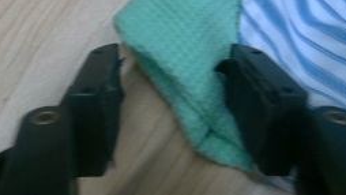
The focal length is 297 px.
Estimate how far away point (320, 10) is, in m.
0.110
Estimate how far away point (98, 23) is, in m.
0.120
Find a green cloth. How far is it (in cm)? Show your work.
Pixel: (185, 38)
Edges: (123, 41), (236, 41)
Apparent size = 236 - 123 = 113 px
True size ~ 3.9 cm
Depth = focal length * true size / apparent size = 297 * 3.9 / 113 = 10.3 cm
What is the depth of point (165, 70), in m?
0.096
